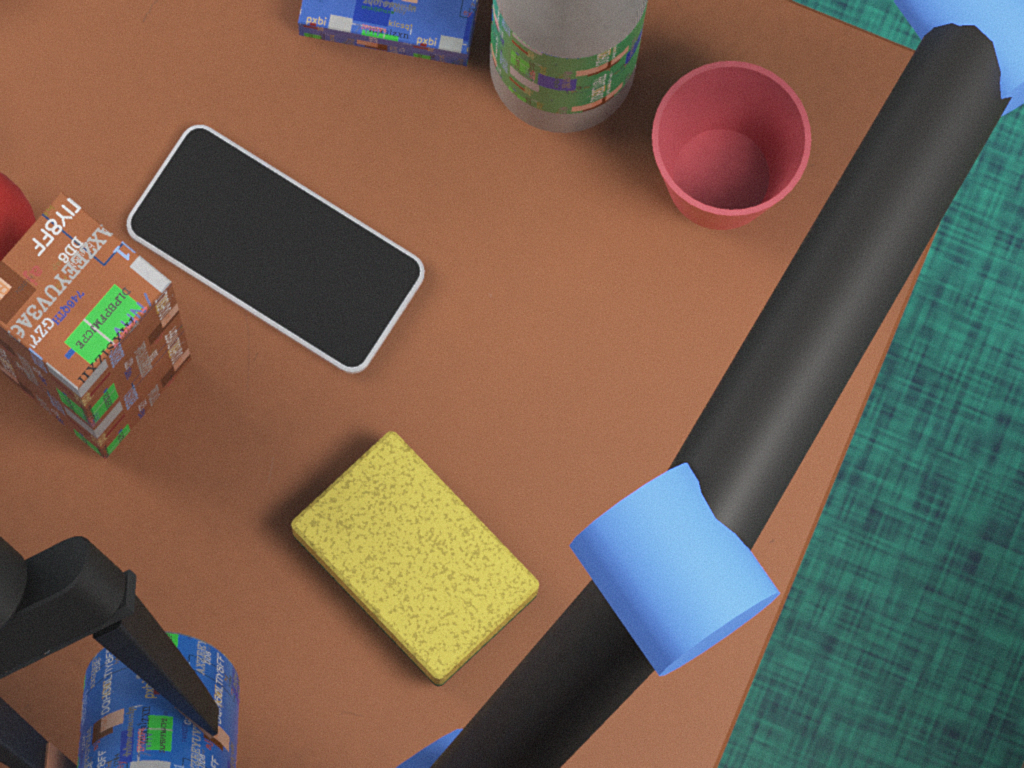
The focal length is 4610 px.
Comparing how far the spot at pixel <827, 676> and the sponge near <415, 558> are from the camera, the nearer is the sponge near <415, 558>.
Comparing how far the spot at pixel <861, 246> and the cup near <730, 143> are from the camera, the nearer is the spot at pixel <861, 246>.
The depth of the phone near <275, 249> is two hundred thirty-seven centimetres.
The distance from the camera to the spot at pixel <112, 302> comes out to two hundred eighteen centimetres.
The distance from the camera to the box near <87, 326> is two hundred seventeen centimetres.
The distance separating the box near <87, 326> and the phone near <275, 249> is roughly twenty-two centimetres.
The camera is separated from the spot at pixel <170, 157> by two hundred thirty-eight centimetres.
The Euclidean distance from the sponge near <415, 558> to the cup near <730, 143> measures twenty-eight centimetres.
